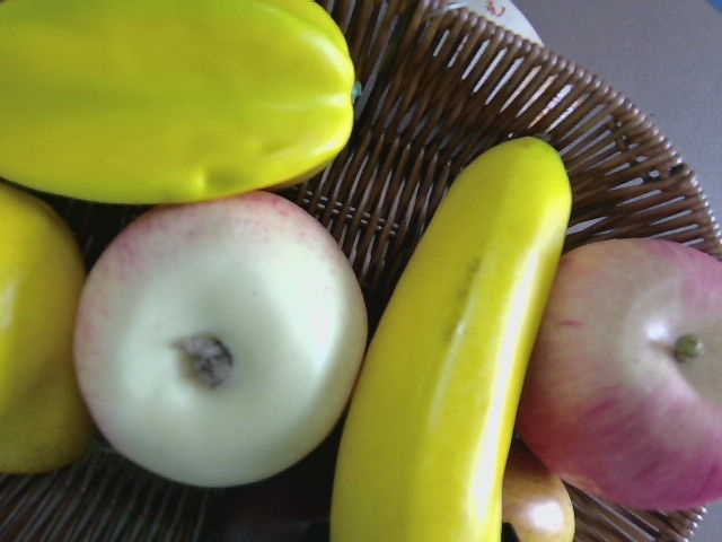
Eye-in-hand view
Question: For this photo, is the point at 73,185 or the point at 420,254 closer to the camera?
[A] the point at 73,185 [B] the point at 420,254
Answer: A

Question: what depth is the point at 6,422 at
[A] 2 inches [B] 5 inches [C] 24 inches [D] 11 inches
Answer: B

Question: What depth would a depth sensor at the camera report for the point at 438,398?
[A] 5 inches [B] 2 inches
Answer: A

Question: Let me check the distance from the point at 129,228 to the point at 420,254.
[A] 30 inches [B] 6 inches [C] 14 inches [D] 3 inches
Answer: D

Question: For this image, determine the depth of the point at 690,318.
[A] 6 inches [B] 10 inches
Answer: A

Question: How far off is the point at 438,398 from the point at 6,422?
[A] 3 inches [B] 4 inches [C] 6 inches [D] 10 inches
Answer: B

